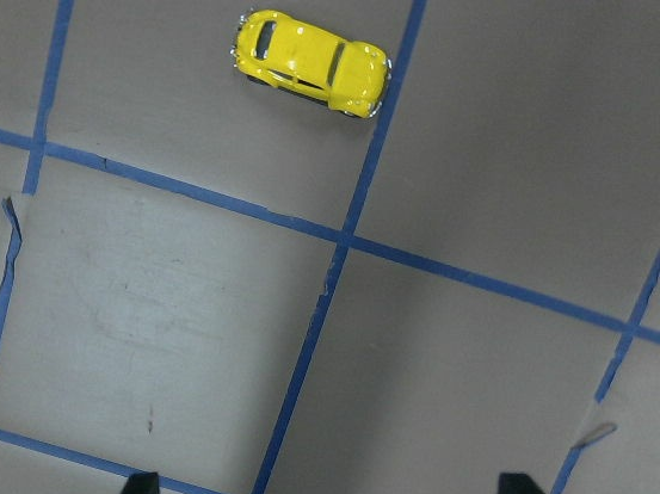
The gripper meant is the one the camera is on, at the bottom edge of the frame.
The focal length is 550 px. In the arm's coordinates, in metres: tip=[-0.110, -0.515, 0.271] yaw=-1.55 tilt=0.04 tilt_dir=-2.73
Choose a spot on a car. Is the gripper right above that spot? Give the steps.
Car: pixel (282, 53)
Where the gripper would land: (294, 308)
Error right in the image: about -0.007 m
Error up in the image: about 0.183 m
Image right, in the arm's axes = (cos(yaw), sin(yaw)) = (cos(-1.55), sin(-1.55)) = (0.021, -1.000)
Image up, in the arm's axes = (-sin(yaw), cos(yaw)) = (1.000, 0.021)
Move = error right * image right + error up * image up = -0.007 * (0.021, -1.000) + 0.183 * (1.000, 0.021) = (0.183, 0.011) m
New position = tip + move = (-0.110, -0.515) + (0.183, 0.011) = (0.073, -0.504) m
Length of the move = sqrt(0.183^2 + 0.011^2) = 0.183 m
Lined up (within 0.02 m)? 0.183 >= 0.02, so no
